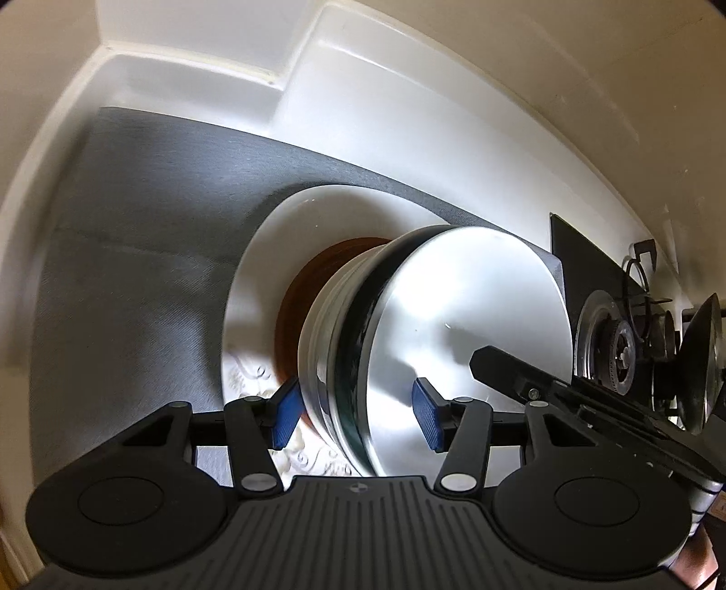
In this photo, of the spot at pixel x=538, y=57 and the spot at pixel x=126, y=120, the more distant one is the spot at pixel x=538, y=57.
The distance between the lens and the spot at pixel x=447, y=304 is 179 mm.
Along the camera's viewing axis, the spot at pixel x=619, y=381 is 386 mm out.
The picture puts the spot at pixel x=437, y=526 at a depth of 49 mm.
